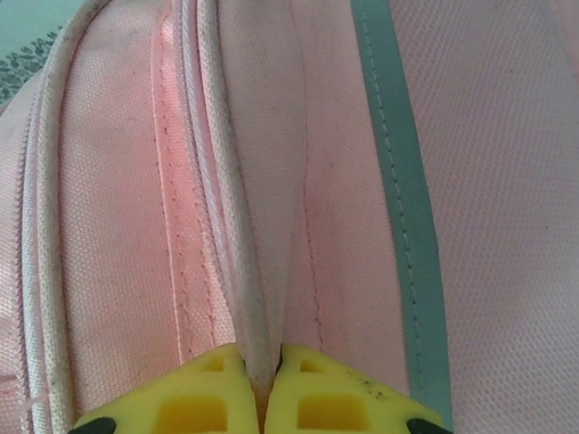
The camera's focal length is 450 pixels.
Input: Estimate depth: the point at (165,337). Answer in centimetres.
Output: 10.7 cm, roughly.
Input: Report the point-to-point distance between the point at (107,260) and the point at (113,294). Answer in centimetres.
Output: Looks like 0.9 cm.
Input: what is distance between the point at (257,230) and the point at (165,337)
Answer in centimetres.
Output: That's roughly 3.9 cm.
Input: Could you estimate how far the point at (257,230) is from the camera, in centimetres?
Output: It's 9.0 cm away.
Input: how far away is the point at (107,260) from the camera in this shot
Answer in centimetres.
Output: The point at (107,260) sits about 10.9 cm away.
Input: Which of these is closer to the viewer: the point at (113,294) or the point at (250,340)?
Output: The point at (250,340).
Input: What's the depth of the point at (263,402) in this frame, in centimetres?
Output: About 7.1 cm.
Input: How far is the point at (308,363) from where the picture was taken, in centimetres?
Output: It's 8.1 cm away.
